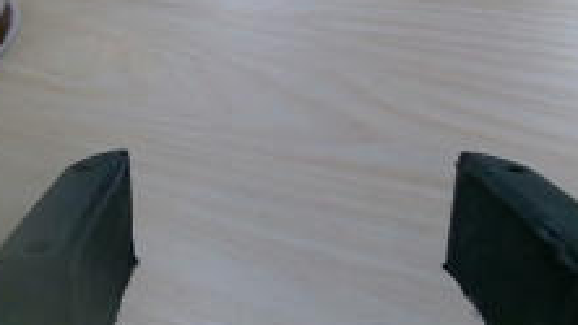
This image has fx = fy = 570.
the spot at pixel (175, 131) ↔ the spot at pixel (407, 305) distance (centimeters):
10.6
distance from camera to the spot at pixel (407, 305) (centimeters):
16.4
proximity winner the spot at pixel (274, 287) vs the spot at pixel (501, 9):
spot at pixel (274, 287)
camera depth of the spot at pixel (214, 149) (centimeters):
20.7
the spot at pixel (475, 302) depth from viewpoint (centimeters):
9.7
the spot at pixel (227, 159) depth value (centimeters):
20.3
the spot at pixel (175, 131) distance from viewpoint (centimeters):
21.4
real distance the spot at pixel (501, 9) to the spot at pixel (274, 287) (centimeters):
15.3
